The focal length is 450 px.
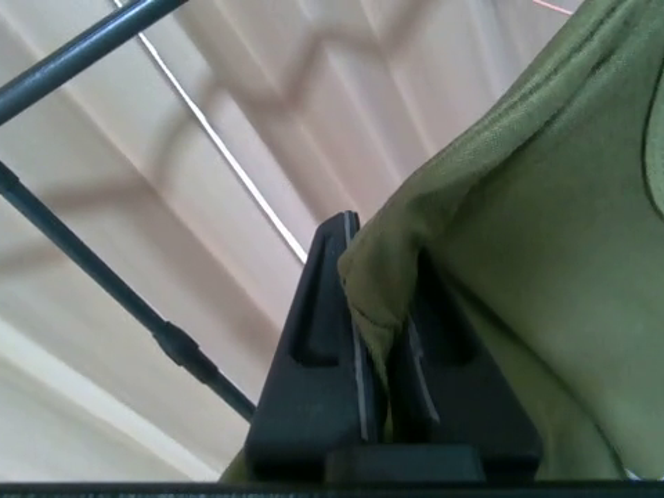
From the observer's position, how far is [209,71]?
517 millimetres

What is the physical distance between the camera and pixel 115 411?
31.21 inches

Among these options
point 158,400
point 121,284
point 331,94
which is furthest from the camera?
point 158,400

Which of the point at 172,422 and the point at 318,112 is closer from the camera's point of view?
the point at 318,112

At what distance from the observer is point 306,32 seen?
56.7cm

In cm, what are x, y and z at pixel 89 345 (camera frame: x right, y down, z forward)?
(-38.8, 15.3, 71.0)

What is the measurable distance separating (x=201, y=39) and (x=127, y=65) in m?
0.090

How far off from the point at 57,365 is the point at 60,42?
1.598 ft

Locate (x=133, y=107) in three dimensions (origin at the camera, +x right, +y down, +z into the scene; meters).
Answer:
(-0.242, -0.173, 0.543)

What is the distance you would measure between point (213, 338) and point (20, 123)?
42.2cm

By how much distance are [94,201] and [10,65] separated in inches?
6.91

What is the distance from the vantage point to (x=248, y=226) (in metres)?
0.673

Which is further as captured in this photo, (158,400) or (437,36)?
(158,400)

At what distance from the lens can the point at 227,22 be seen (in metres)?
0.546

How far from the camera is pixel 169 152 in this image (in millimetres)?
584

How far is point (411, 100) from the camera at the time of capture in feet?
2.131

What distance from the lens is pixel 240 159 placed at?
0.600m

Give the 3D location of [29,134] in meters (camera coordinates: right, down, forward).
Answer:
(-0.351, -0.133, 0.515)

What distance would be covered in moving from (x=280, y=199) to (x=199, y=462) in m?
0.614

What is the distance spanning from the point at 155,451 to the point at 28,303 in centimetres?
41.2

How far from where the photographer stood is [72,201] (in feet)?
1.857

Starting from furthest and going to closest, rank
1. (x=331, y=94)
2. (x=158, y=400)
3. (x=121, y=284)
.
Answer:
1. (x=158, y=400)
2. (x=331, y=94)
3. (x=121, y=284)
